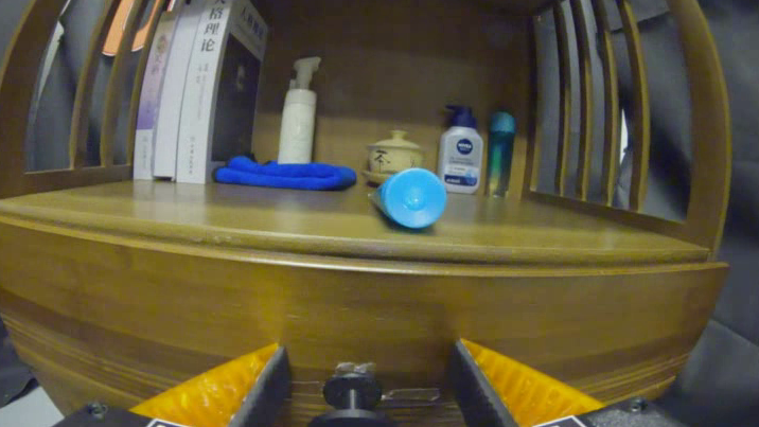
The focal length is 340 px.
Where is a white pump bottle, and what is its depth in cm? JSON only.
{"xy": [299, 116], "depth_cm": 41.7}
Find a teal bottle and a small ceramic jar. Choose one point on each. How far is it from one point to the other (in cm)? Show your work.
Teal bottle: pixel (500, 147), depth ≈ 46.5 cm
Small ceramic jar: pixel (392, 155), depth ≈ 40.6 cm
Offset in the image plane ≈ 16.7 cm
Depth offset = 46.5 - 40.6 = 5.9 cm
Straight-line distance = √(offset in the image plane² + depth offset²) = √(16.7² + 5.9²) = 17.7 cm
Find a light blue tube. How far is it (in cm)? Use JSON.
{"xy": [412, 198], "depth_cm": 16.3}
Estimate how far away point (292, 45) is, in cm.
44.1
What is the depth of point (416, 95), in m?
0.47
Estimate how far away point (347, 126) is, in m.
0.47
